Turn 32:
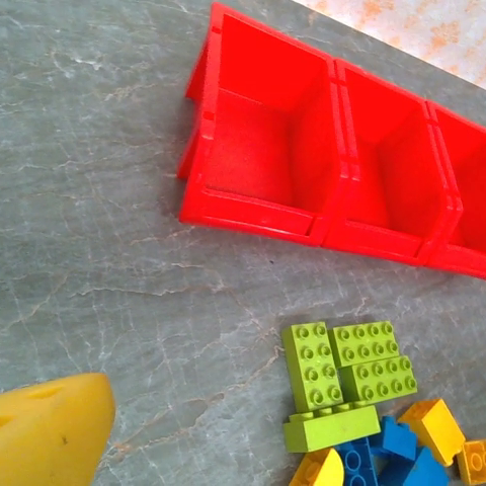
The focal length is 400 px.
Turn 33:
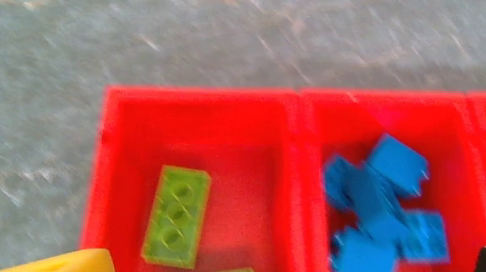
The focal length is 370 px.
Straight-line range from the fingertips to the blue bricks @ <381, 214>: 15cm.
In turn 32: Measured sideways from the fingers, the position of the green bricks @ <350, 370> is 4cm right.
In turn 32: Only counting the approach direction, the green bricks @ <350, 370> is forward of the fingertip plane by 17cm.
